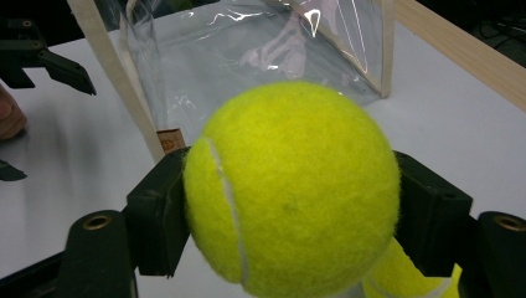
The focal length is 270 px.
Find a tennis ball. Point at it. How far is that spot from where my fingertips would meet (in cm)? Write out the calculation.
Where the fingertips would meet: pixel (283, 164), depth ≈ 11.2 cm
Tennis ball: pixel (290, 176), depth ≈ 6.2 cm
Forward = object depth − fingertip depth = 6.2 − 11.2 = -5.0 cm
Right of the fingertips ≈ -0.2 cm
Down from the fingertips ≈ 0.0 cm
Distance = √(forward² + right² + down²) = √((-5.0)² + (-0.2)² + 0.0²) = 5.0 cm
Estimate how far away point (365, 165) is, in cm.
6.7
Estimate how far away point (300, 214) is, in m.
0.061
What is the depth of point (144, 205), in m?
0.066
